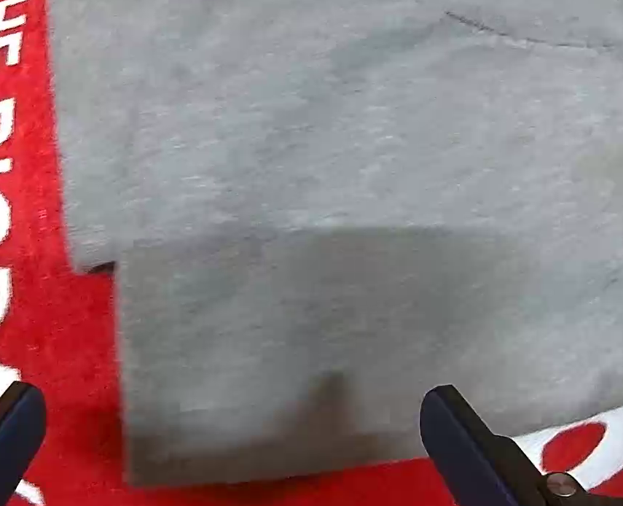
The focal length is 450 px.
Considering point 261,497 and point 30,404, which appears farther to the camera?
point 261,497

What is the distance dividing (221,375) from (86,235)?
0.076 meters

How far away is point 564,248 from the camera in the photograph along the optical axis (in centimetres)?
18.6

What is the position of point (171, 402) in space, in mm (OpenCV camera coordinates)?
(-51, 56, 156)

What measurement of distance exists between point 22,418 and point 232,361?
0.087 meters

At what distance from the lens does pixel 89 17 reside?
0.612 ft

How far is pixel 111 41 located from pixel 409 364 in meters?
0.199

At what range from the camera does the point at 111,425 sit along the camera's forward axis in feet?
0.527

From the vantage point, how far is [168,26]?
0.624 ft

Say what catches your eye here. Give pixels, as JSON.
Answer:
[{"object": "folded grey knit garment", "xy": [373, 180]}]

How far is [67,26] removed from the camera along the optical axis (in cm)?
18.4

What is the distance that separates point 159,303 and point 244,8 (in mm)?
147

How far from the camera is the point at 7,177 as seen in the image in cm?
17.5

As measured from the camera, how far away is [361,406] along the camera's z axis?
0.168 m

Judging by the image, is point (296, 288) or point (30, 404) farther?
point (296, 288)

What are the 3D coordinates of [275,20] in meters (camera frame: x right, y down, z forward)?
(-0.014, -0.113, 0.198)

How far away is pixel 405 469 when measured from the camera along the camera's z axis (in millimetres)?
176
